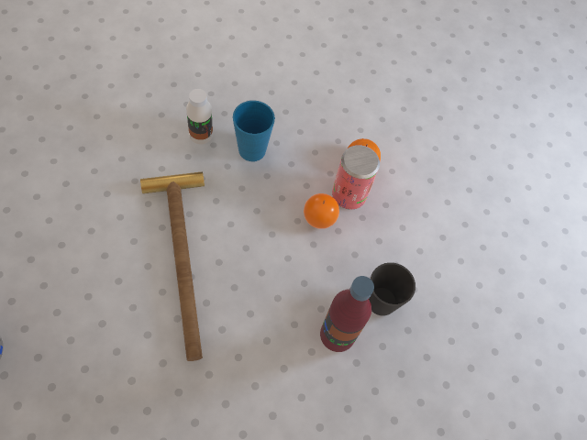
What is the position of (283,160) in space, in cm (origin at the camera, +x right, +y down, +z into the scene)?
(-1.8, -11.2, 119.9)

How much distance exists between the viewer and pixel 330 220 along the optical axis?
110.3cm

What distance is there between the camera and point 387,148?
123.1cm

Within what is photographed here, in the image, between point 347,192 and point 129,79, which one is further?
point 129,79

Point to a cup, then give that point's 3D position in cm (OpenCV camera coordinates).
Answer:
(253, 123), at (-7.3, -17.9, 117.3)

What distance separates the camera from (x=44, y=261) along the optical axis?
3.516ft

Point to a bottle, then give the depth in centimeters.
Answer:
(199, 117), 112.5 centimeters

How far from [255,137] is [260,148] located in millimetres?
48

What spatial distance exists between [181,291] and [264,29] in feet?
1.997

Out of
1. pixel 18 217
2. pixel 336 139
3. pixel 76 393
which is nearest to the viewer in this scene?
pixel 76 393

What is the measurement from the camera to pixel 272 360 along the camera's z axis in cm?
103.0

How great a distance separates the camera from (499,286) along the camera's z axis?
44.17 inches

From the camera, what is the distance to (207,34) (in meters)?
1.319

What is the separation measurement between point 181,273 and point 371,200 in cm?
37.5

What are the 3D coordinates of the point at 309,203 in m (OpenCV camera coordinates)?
(0.028, -0.028, 1.107)

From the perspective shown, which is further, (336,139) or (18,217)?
(336,139)

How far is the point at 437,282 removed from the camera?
1.115 meters

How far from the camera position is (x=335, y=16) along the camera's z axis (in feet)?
4.499

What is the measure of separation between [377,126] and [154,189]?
44.9cm
